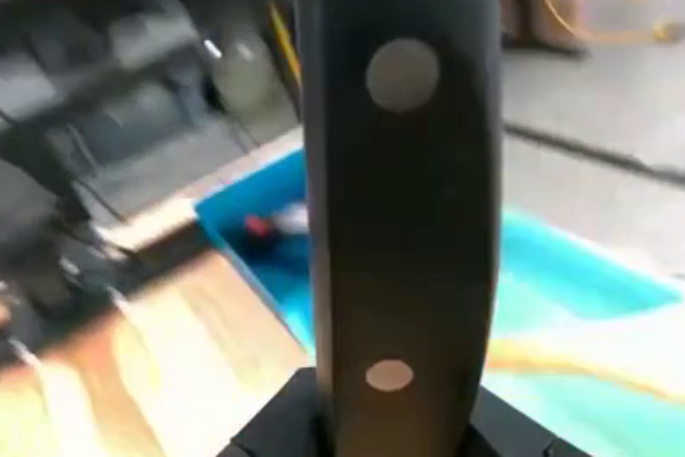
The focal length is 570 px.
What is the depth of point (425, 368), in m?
0.070
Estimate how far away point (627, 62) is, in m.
2.509
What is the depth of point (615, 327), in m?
0.307
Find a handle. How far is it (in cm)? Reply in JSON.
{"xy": [399, 32], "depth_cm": 5.0}
